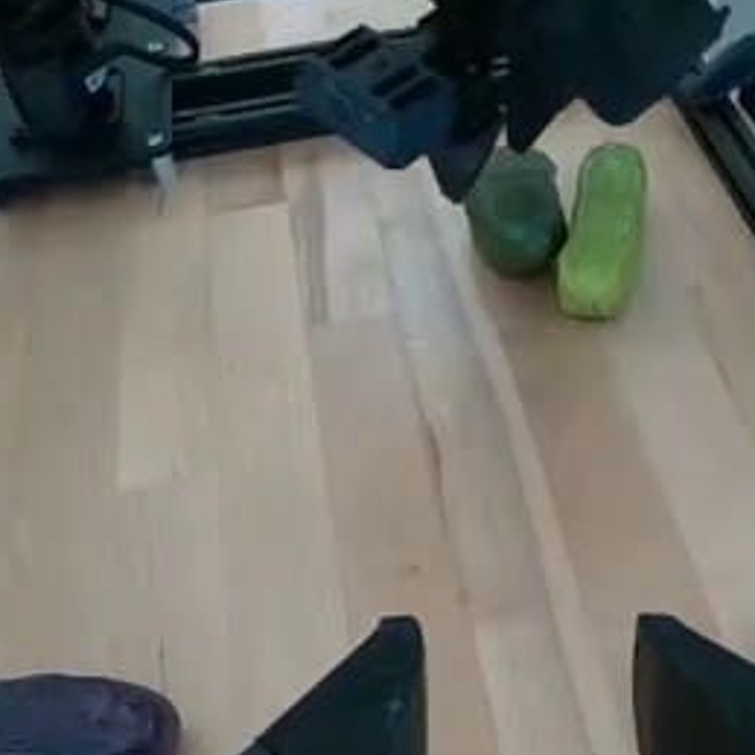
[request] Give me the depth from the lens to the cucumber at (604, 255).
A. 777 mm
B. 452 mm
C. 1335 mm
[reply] B
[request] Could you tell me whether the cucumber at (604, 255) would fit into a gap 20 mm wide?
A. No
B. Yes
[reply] A
